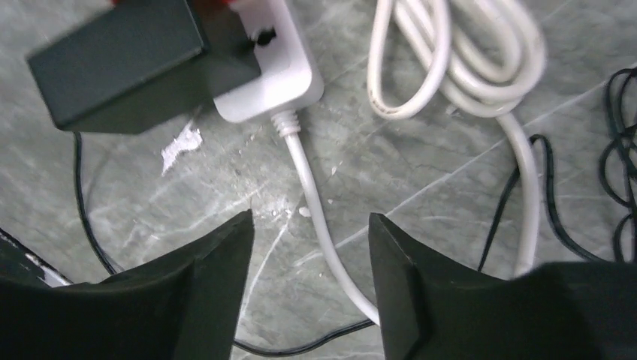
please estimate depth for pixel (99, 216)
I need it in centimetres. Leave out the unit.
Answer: 20.5
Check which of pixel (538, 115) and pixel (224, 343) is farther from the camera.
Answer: pixel (538, 115)
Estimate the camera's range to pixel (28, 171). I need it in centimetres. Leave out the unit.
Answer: 20.9
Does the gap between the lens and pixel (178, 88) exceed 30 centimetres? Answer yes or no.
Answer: no
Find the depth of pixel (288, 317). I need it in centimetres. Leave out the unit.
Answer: 19.6
